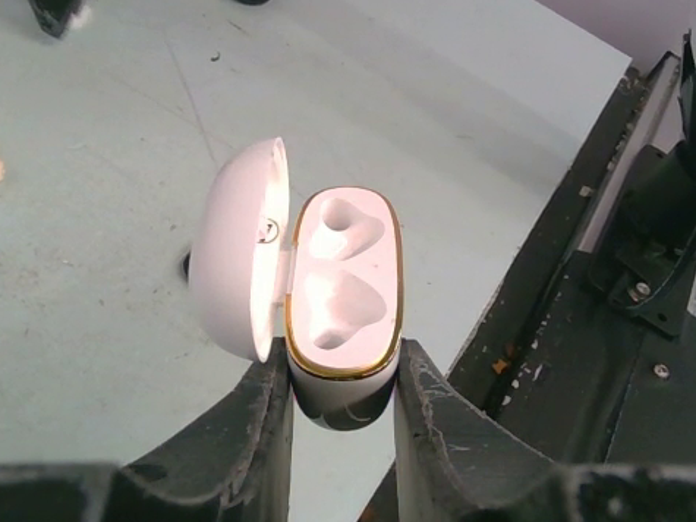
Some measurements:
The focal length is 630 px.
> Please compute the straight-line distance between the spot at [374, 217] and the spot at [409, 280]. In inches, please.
around 9.4 inches
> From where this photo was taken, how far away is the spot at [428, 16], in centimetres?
around 58.0 centimetres
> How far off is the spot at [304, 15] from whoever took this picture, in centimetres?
around 51.8 centimetres
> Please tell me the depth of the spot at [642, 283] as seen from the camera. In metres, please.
around 0.407 metres
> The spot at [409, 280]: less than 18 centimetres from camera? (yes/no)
no
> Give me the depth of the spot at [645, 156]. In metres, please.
around 0.519 metres
